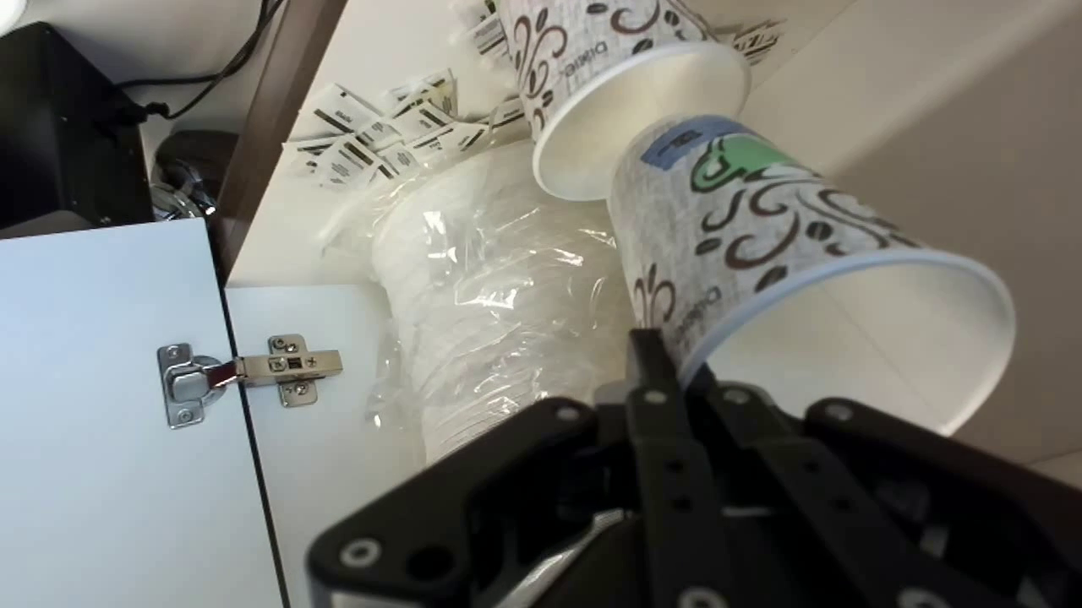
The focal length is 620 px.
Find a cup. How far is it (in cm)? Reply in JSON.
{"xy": [621, 62], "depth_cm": 20.1}
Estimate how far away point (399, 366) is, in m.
0.46
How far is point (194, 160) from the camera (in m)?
1.15
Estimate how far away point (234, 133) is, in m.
1.19
